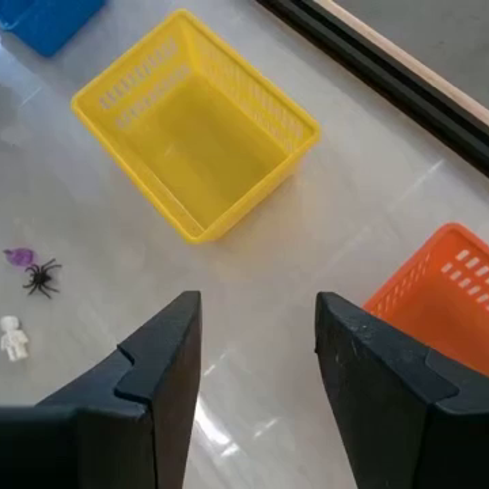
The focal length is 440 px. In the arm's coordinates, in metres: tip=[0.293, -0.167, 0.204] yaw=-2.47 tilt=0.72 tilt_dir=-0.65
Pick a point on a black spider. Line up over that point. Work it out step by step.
Black spider: at (41, 277)
Spot straight below the gripper: (306, 368)
Gap right in the image ≈ -0.203 m
Gap up in the image ≈ 0.071 m
Image right, in the arm's axes = (cos(yaw), sin(yaw)) = (cos(-2.47), sin(-2.47)) = (-0.783, -0.622)
Image up, in the arm's axes = (-sin(yaw), cos(yaw)) = (0.622, -0.783)
Move = gap right × image right + gap up × image up = -0.203 × (-0.783, -0.622) + 0.071 × (0.622, -0.783) = (0.203, 0.071) m
New position = tip + move = (0.293, -0.167) + (0.203, 0.071) = (0.496, -0.096) m
Length of the move = √(0.203² + 0.071²) = 0.215 m
Already lined up (within 0.02 m)? 0.215 ≥ 0.02, so no
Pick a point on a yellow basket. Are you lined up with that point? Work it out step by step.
Yellow basket: at (197, 127)
Spot straight below the gripper: (306, 368)
Gap right in the image ≈ -0.074 m
Gap up in the image ≈ 0.188 m
Image right, in the arm's axes = (cos(yaw), sin(yaw)) = (cos(-2.47), sin(-2.47)) = (-0.783, -0.622)
Image up, in the arm's axes = (-sin(yaw), cos(yaw)) = (0.622, -0.783)
Move = gap right × image right + gap up × image up = -0.074 × (-0.783, -0.622) + 0.188 × (0.622, -0.783) = (0.175, -0.101) m
New position = tip + move = (0.293, -0.167) + (0.175, -0.101) = (0.468, -0.268) m
Length of the move = √(0.175² + (-0.101)²) = 0.202 m
Lined up (within 0.02 m)? 0.202 ≥ 0.02, so no
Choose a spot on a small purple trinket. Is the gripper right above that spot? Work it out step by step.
Small purple trinket: at (19, 256)
Spot straight below the gripper: (306, 368)
Gap right in the image ≈ -0.225 m
Gap up in the image ≈ 0.090 m
Image right, in the arm's axes = (cos(yaw), sin(yaw)) = (cos(-2.47), sin(-2.47)) = (-0.783, -0.622)
Image up, in the arm's axes = (-sin(yaw), cos(yaw)) = (0.622, -0.783)
Move = gap right × image right + gap up × image up = -0.225 × (-0.783, -0.622) + 0.090 × (0.622, -0.783) = (0.232, 0.069) m
New position = tip + move = (0.293, -0.167) + (0.232, 0.069) = (0.525, -0.098) m
Length of the move = √(0.232² + 0.069²) = 0.242 m
Lined up (within 0.02 m)? 0.242 ≥ 0.02, so no
